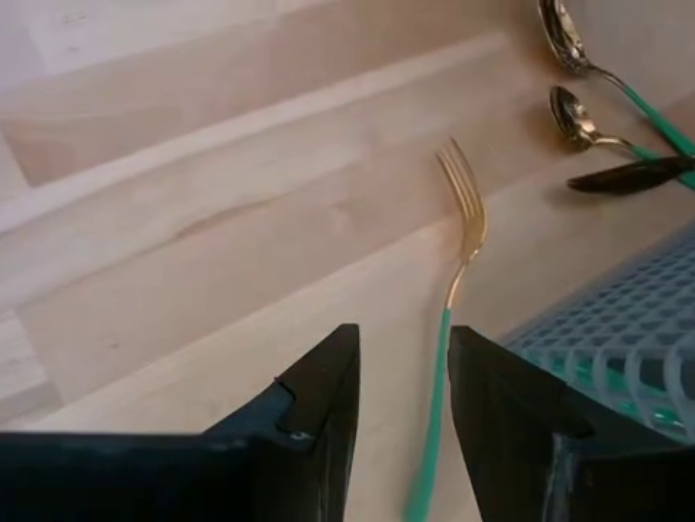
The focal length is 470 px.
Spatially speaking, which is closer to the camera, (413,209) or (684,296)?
(684,296)

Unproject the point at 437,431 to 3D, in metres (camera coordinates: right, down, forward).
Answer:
(0.047, 0.088, 0.242)

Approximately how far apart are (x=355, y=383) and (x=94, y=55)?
222 mm

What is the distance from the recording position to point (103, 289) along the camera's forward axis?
8.22 inches

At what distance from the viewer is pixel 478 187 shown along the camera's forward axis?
278mm

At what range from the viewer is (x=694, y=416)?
138mm

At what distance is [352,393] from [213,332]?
0.147m

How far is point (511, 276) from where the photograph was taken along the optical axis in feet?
0.898

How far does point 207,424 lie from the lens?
21.1 cm

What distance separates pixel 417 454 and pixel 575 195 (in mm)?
189

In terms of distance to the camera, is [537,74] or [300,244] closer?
[300,244]

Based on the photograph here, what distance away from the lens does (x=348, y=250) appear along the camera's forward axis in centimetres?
24.7

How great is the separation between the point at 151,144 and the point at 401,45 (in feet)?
0.512

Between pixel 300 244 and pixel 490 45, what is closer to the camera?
pixel 300 244

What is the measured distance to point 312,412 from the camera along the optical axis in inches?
2.53

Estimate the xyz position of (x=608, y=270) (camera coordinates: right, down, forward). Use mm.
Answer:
(166, 6, 296)

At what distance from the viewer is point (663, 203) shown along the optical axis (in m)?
0.322
